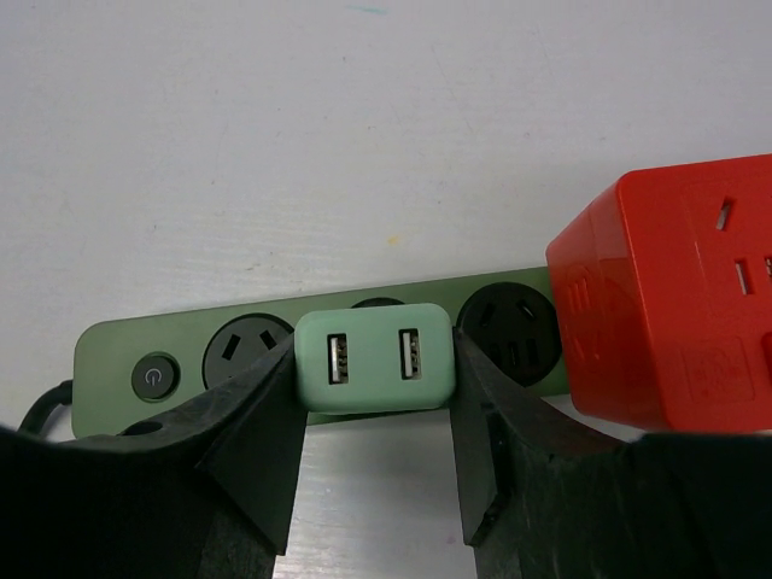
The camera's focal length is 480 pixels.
- What length does the plug @ (366,361) have (mm)? Roughly is fine. Leave out the unit.
= 40
- How about the plug @ (366,361), does it exceed 40 mm across? Write 1 for yes and 0 for no.
= 0
- In this image, which is closer: the green power strip @ (109,350) or the red adapter?
= red adapter
